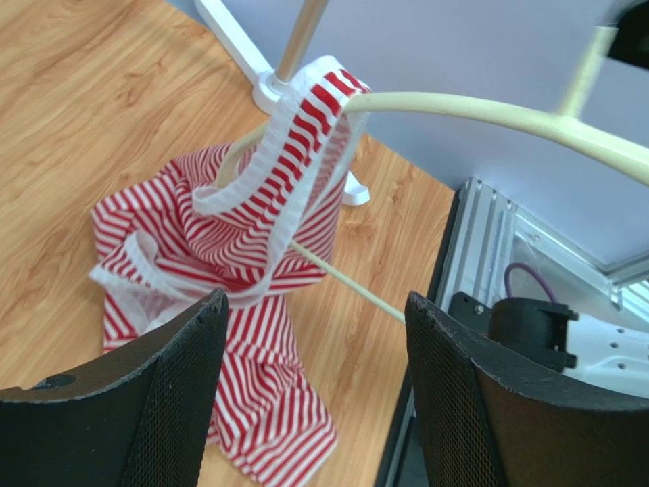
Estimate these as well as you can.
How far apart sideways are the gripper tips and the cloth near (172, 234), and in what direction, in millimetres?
About 134 mm left.
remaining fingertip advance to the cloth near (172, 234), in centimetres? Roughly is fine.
18 cm in the pointing direction.
